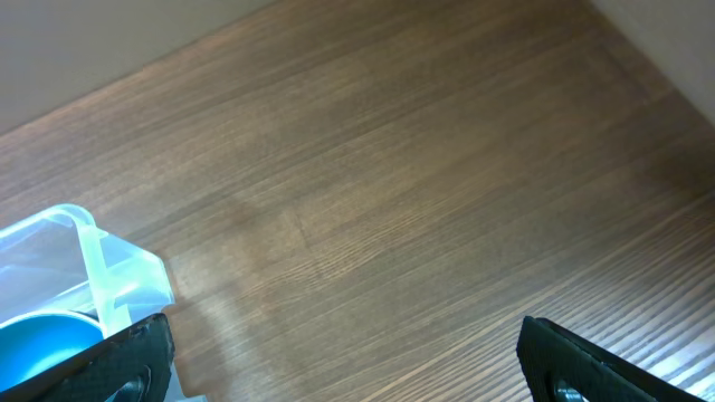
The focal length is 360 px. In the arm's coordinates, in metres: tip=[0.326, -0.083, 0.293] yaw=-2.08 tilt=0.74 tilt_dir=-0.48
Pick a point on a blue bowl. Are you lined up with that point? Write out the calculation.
Blue bowl: pixel (46, 336)
Going straight down, the gripper lands at: (364, 319)
Error right in the image ~ -0.313 m
Error up in the image ~ -0.018 m
Image right, in the arm's axes = (cos(yaw), sin(yaw)) = (cos(-2.08), sin(-2.08)) = (-0.487, -0.873)
Image up, in the arm's axes = (-sin(yaw), cos(yaw)) = (0.873, -0.487)
Move = error right * image right + error up * image up = -0.313 * (-0.487, -0.873) + (-0.018) * (0.873, -0.487) = (0.137, 0.282) m
New position = tip + move = (0.326, -0.083) + (0.137, 0.282) = (0.463, 0.199) m
Distance to move = sqrt(0.137**2 + 0.282**2) = 0.314 m
Lined up (within 0.02 m)? 0.314 >= 0.02, so no
